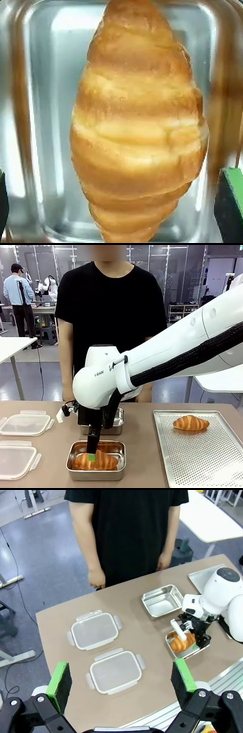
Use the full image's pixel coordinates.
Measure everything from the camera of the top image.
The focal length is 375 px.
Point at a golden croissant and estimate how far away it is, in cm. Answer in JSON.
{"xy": [139, 131], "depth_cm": 15.8}
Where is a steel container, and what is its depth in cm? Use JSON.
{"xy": [32, 65], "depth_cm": 20.4}
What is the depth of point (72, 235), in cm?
23.1
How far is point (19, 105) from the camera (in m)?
0.201
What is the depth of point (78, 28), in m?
0.195
